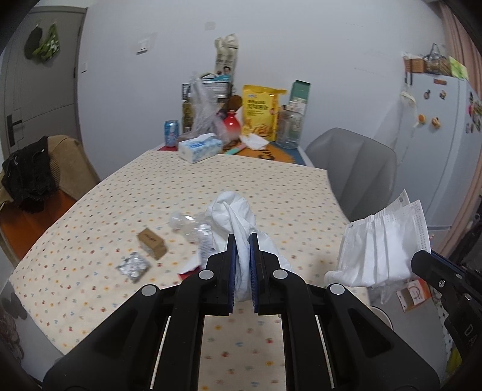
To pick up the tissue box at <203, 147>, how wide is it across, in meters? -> Around 0.079 meters
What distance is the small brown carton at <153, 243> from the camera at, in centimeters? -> Around 26.0 centimeters
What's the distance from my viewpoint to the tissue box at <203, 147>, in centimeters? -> Around 60.8 centimeters
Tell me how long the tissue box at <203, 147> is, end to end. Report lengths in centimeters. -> Around 16.1 centimeters
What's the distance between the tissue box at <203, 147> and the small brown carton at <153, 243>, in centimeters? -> Around 41.9 centimeters
